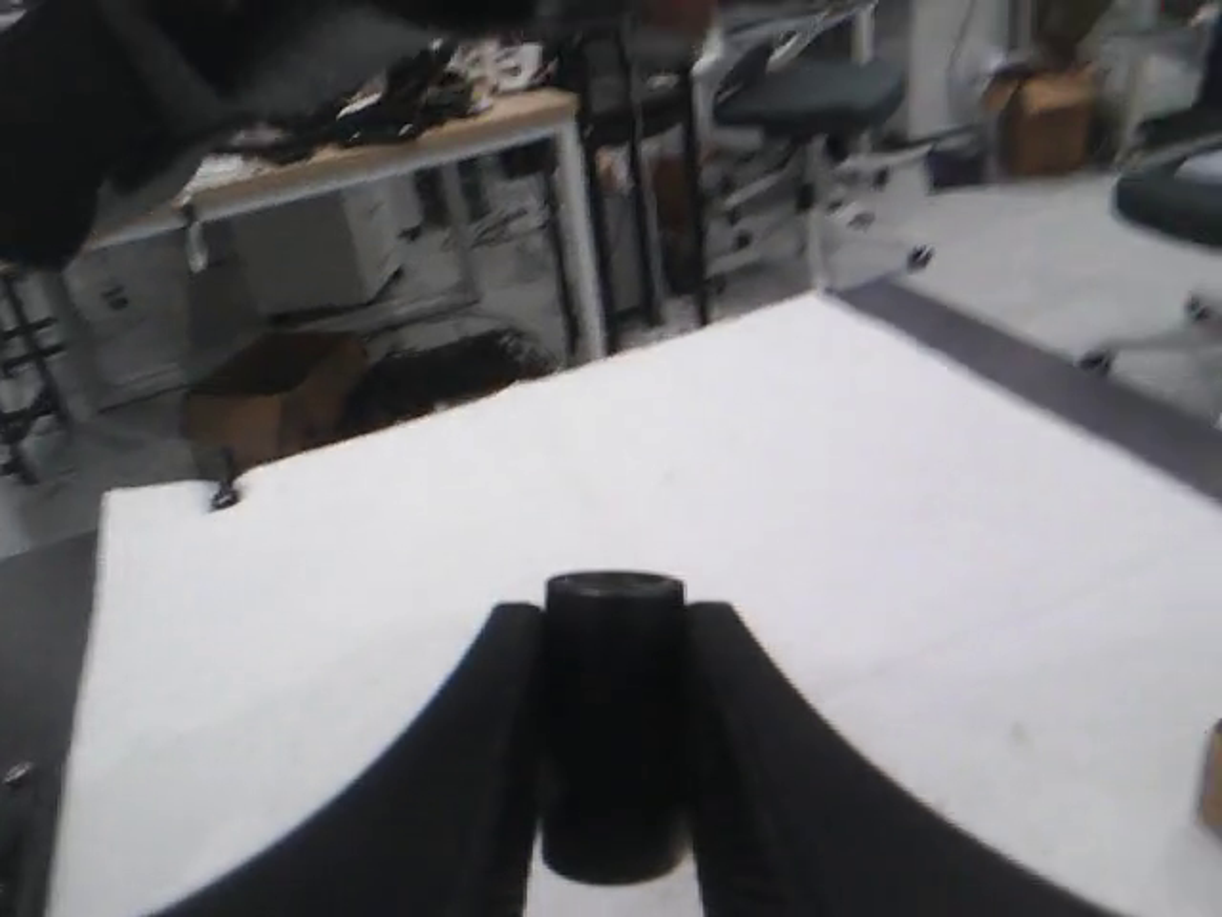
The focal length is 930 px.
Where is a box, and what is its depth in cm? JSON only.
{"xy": [273, 402], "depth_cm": 196.2}
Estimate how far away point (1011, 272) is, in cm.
252.4
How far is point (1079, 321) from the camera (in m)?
2.217
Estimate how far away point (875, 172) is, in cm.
334.8
